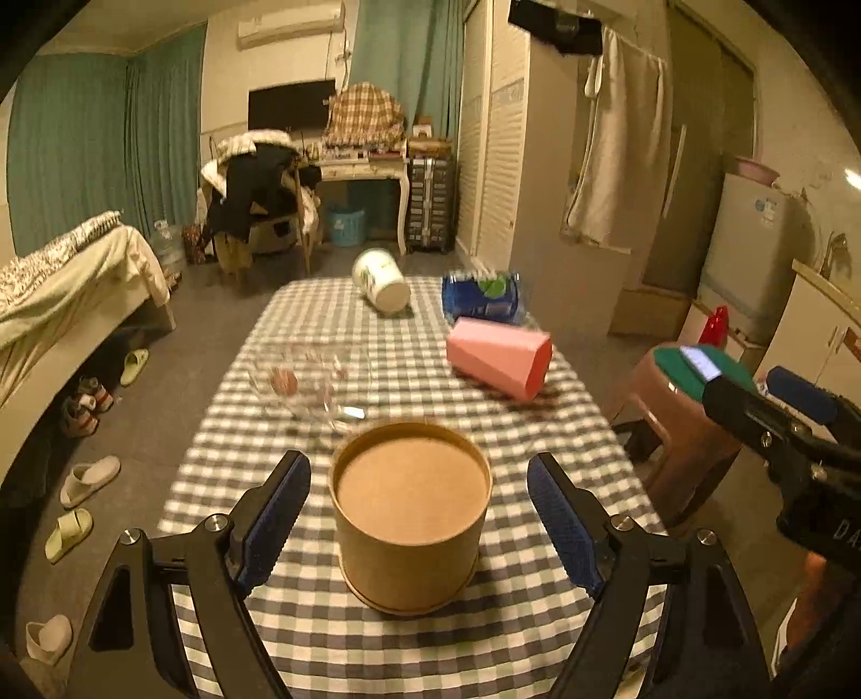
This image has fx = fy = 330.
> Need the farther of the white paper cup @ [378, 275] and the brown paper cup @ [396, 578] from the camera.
Depth comparison of the white paper cup @ [378, 275] and the brown paper cup @ [396, 578]: the farther is the white paper cup.
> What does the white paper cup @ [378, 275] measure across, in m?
The white paper cup @ [378, 275] has a width of 0.059 meters.
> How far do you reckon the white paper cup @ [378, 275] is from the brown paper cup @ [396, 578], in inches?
The white paper cup @ [378, 275] and the brown paper cup @ [396, 578] are 15.1 inches apart.
